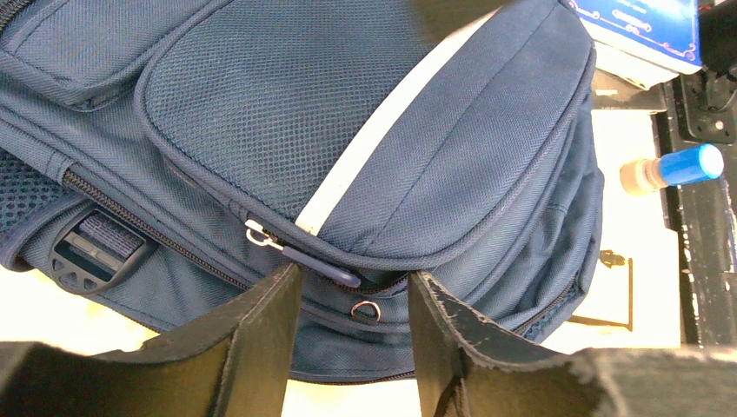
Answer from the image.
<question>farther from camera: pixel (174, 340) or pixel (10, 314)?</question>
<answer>Pixel (10, 314) is the more distant one.</answer>
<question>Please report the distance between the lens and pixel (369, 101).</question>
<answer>It's about 14.5 cm away.</answer>
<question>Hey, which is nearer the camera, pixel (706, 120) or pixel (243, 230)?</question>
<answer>It looks like pixel (243, 230) is nearer.</answer>
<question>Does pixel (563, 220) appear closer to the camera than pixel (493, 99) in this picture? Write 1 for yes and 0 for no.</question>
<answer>0</answer>
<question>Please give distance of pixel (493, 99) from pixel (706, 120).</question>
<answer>Roughly 35.8 cm in a straight line.</answer>
